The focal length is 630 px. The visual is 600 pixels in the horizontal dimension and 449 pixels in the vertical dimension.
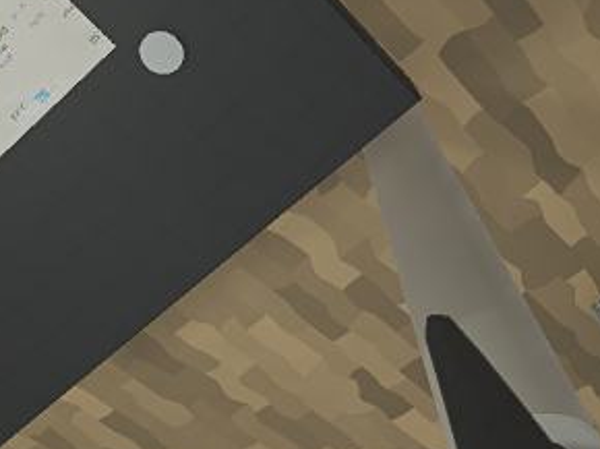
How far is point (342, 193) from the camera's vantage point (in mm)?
1007

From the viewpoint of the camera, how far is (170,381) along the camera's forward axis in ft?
3.982

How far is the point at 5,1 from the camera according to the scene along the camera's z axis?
25.7 cm

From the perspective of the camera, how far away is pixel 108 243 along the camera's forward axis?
32.5cm

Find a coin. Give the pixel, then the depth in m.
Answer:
(162, 52), 0.270 m

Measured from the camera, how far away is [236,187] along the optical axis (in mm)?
310

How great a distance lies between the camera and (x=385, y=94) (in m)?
0.287

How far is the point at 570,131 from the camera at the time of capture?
963 millimetres
